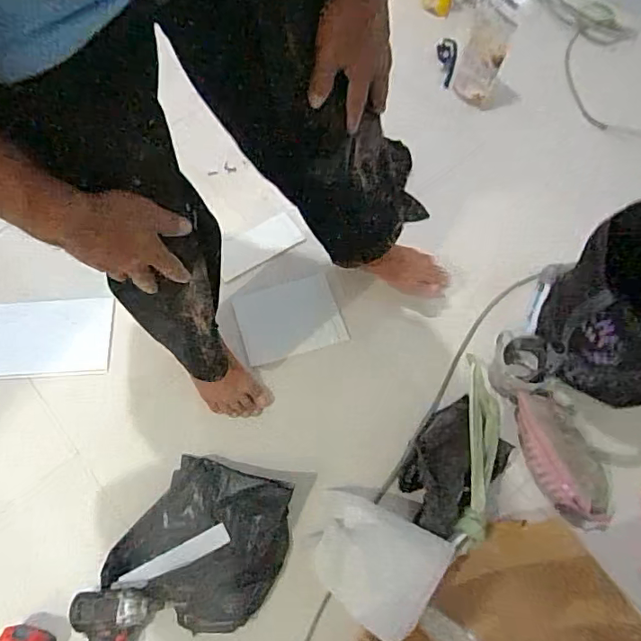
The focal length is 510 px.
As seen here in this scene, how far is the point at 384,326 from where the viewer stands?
113.8 centimetres

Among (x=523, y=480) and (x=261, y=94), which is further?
(x=523, y=480)

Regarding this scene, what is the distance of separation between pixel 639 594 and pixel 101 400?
105.9 centimetres

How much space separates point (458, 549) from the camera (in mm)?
848

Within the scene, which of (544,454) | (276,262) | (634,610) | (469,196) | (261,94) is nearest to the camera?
(261,94)

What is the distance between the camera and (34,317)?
3.661 feet

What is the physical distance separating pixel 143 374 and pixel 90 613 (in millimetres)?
469

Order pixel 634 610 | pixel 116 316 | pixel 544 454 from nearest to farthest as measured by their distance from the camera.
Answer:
1. pixel 634 610
2. pixel 544 454
3. pixel 116 316

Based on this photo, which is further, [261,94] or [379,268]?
[379,268]

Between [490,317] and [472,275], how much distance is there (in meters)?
0.21

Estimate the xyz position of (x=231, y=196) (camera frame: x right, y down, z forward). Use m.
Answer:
(-0.225, -0.300, 1.277)

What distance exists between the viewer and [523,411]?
984 mm

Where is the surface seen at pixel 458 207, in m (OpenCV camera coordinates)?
(0.364, -0.296, 1.443)

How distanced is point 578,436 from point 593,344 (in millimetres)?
181

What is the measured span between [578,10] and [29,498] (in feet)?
6.00

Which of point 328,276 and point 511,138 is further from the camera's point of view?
point 511,138

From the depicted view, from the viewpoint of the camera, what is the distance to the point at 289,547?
0.88 m

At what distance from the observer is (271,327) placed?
46.09 inches

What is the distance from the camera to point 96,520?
2.976 feet

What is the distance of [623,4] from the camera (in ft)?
4.90

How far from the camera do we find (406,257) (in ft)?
3.82

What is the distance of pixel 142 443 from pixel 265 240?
1.798 feet

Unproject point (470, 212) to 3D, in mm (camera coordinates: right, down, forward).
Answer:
(390, -278, 1424)
